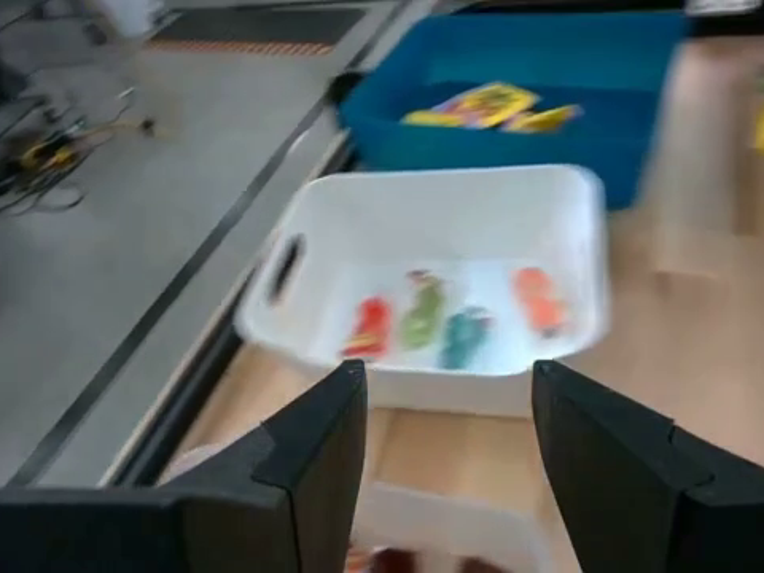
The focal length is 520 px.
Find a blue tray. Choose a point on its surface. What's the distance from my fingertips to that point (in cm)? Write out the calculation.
Where the fingertips would meet: at (451, 381), depth: about 11.0 cm
Blue tray: at (588, 58), depth: about 48.8 cm
Forward = object depth - fingertip depth = 48.8 - 11.0 = 37.8 cm
Right of the fingertips: about 16.5 cm
Down from the fingertips: about -24.1 cm
Total distance = sqrt(forward^2 + right^2 + down^2) = sqrt(37.8^2 + 16.5^2 + (-24.1)^2) = 47.8 cm
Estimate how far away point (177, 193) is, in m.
2.158
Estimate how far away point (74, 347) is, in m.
1.696
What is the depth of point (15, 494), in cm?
3.6
